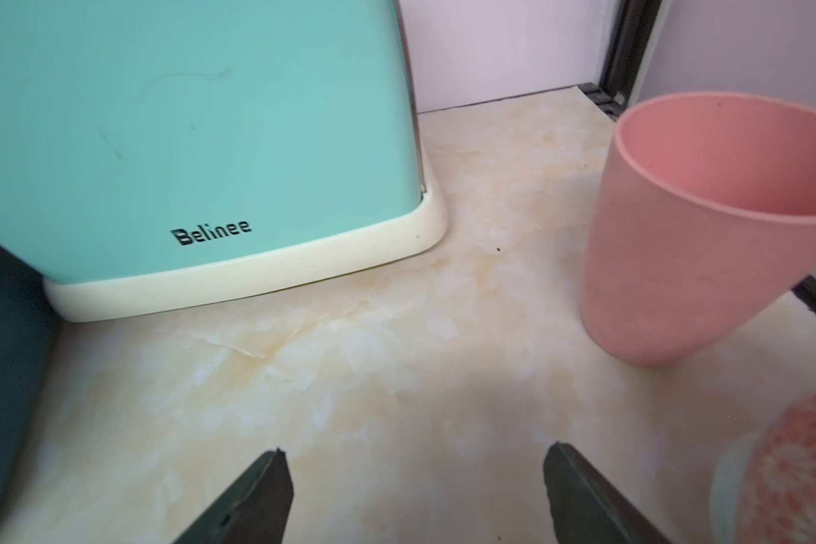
Distance and direction, both horizontal and vertical, from the gripper's aim to the pink cup seen at (705, 247)? (in centimetres) No need to be exact. Write numbers in words.
right ten centimetres / up four centimetres
How much more forward travel do the fingers need to be level with the pink cup seen at (705, 247)? (in centimetres) No need to be exact. Write numbers in words.
five centimetres
